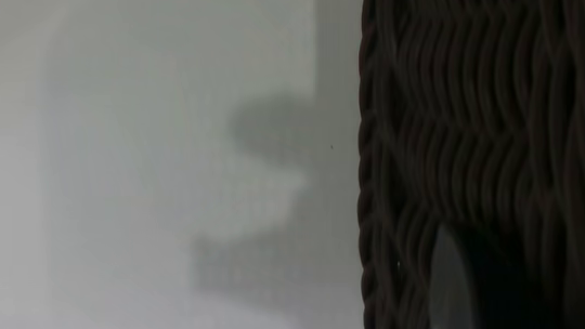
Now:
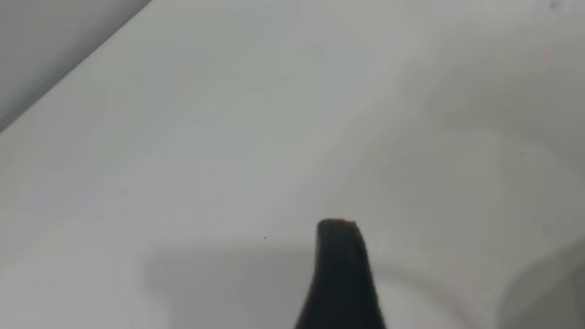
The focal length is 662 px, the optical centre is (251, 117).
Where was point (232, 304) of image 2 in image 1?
[259, 209]
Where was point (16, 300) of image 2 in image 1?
[36, 138]
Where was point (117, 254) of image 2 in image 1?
[150, 120]
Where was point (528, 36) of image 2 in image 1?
out of view
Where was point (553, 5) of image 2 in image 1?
out of view
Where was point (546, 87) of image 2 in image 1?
out of view
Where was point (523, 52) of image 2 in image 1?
out of view
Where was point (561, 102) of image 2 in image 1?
out of view
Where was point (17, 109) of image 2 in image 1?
out of view
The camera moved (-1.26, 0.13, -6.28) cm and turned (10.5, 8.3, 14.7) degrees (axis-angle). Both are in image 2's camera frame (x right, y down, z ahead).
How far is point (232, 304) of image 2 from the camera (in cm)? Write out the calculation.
In image 1: (259, 209)
Lens distortion: small
Without the rotation = (259, 209) rotated by (-10.5, -8.3, -14.7) degrees = (202, 344)
Parallax in y = 344 − 304 = 40 px
Pixels from centre = 344 − 117 = 227 px
Depth = (focal length × move down − pixels from centre × move ahead) / parallax = (662 × 0.13 − 227 × (-6.28)) / 40 = (86.06 − (-1425.56)) / 40 = 1511.62 / 40 = 37.8 cm
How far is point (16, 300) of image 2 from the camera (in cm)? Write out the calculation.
In image 1: (36, 138)
Lens distortion: small
Without the rotation = (36, 138) rotated by (-10.5, -8.3, -14.7) degrees = (-54, 338)
Parallax in x = -54 − 16 = -70 px
Pixels from centre = -54 − 251 = -305 px
Depth = (focal length × move right − pixels from centre × move ahead) / parallax = (662 × (-1.26) − (-305) × (-6.28)) / (-70) = (-834.12 − 1915.4) / (-70) = -2749.52 / (-70) = 39.3 cm
